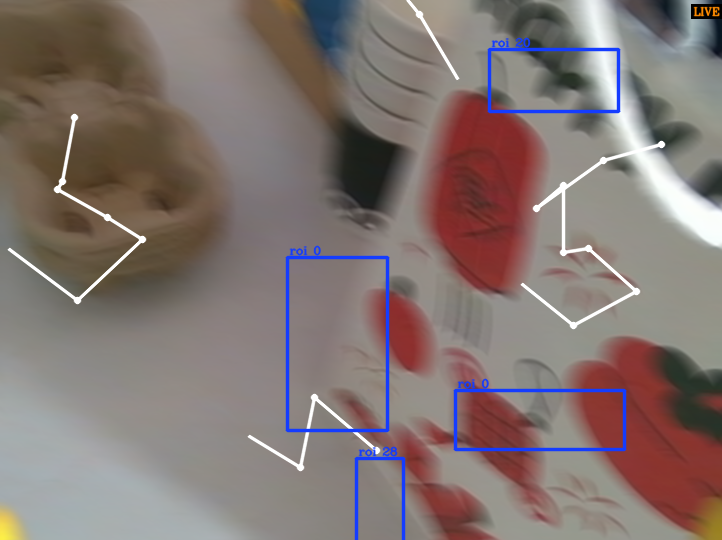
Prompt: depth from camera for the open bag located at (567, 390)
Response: 19.7 cm

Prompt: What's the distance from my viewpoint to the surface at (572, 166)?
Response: 16.9 cm

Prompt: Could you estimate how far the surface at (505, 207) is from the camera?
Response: 19.4 cm

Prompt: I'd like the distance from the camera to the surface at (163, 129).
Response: 38.4 cm

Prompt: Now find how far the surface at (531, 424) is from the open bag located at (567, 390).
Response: 2.5 cm

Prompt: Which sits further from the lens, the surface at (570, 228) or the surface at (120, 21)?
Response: the surface at (120, 21)

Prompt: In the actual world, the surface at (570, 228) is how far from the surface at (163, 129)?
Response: 27.6 cm

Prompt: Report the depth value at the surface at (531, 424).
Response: 21.6 cm

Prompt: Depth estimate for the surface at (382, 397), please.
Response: 30.1 cm

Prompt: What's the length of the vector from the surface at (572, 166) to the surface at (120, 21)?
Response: 36.0 cm

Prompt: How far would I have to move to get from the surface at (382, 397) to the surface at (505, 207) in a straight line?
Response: 13.4 cm

